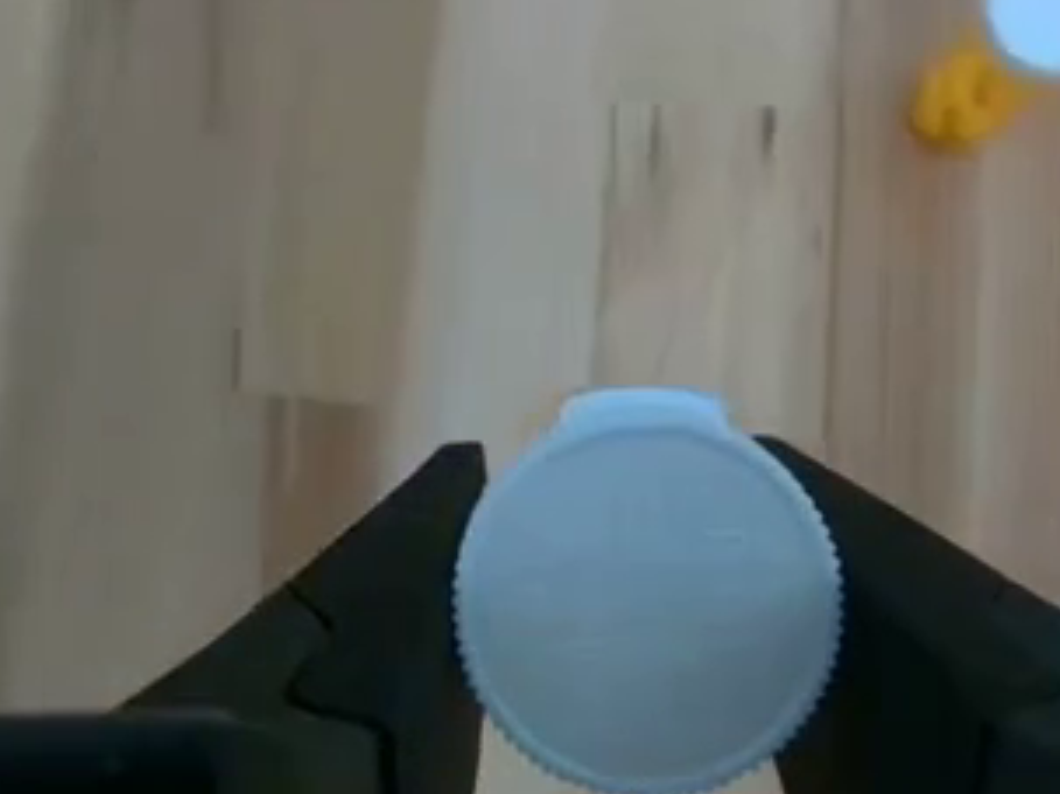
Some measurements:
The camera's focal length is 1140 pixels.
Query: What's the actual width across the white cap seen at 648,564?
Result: Just about 2.6 cm.
